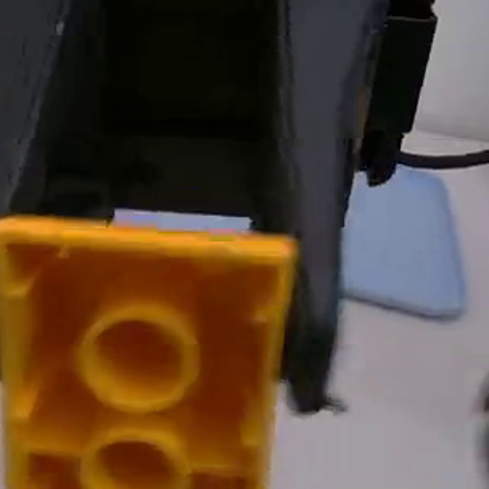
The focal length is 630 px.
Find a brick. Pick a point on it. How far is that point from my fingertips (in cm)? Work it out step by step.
Where the fingertips would meet: pixel (200, 424), depth ≈ 9.5 cm
Brick: pixel (135, 409), depth ≈ 7.0 cm
Ahead = object depth − fingertip depth = 7.0 − 9.5 = -2.5 cm
Right of the fingertips ≈ -0.7 cm
Down from the fingertips ≈ -1.1 cm
Straight-line distance = √(ahead² + right² + down²) = √((-2.5)² + (-0.7)² + (-1.1)²) = 2.8 cm
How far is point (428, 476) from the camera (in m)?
0.389
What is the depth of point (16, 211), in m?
0.076
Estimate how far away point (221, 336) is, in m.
0.068
